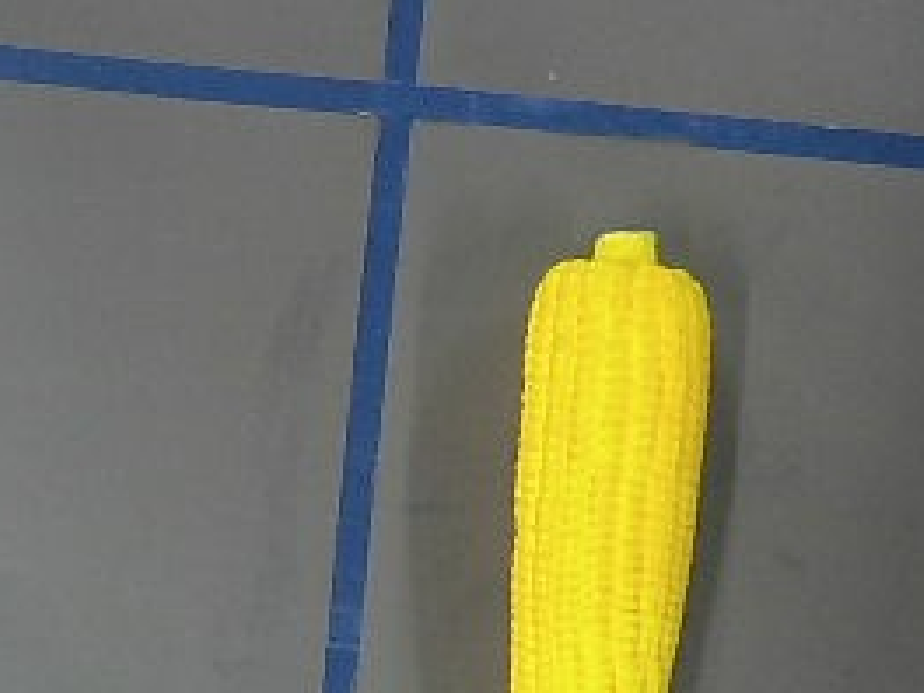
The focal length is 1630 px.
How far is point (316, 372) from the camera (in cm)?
48.2
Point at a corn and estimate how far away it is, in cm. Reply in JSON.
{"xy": [621, 320], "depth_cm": 43.9}
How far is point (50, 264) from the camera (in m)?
0.479
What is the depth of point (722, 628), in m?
0.486
